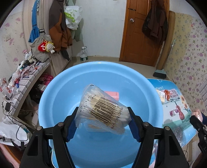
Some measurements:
### Estimate the distance from the camera to the light blue basin at (x=54, y=103). (Unit: inches) Leave out the unit.
6.1

### For this image, determine the depth of the surface at (x=108, y=136). (Unit: inches) Leave out the unit.
6.5

### How much distance lies between the light blue basin at (x=54, y=103) and the surface at (x=83, y=26), point to point, in inches? Leave out the unit.
58.6

### camera to the surface at (x=83, y=26) distance pls
(Unit: inches) Leave out the unit.
42.7

### What depth would a depth sensor at the camera report for the surface at (x=135, y=127), in inches? Leave out the unit.
3.0

### What's the distance from my viewpoint to the surface at (x=96, y=102), in inches? Leave out the unit.
3.9

### Tell me the distance from the viewpoint to the surface at (x=101, y=60). (Unit: inches) Leave out the unit.
62.6

### Depth-wise, which is further back, the surface at (x=59, y=138) or the surface at (x=160, y=72)?
surface at (x=160, y=72)

